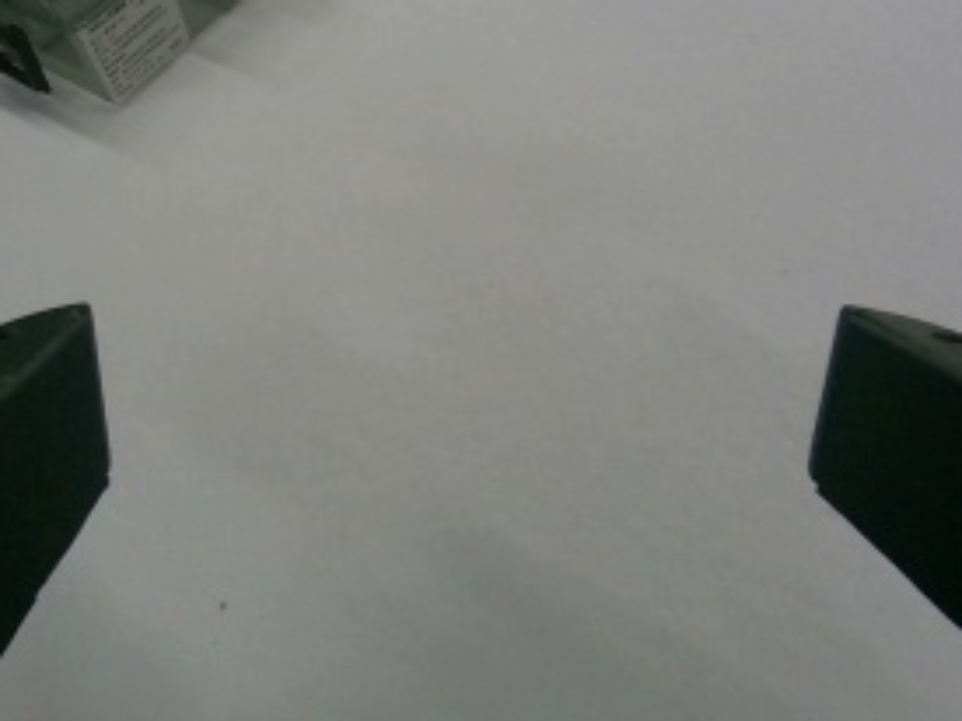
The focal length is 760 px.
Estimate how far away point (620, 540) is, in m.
0.161
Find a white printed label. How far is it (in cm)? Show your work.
Location: (134, 36)
Edge pixels: (114, 5), (163, 66)
Size in the image = sqrt((163 - 114)**2 + (66 - 5)**2) = 78 px
Physical size ~ 2.5 cm
Depth = focal length * physical size / size in the image = 760 * 2.5 / 78 = 24.4 cm
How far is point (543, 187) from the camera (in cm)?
21.1
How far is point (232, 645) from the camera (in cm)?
15.9
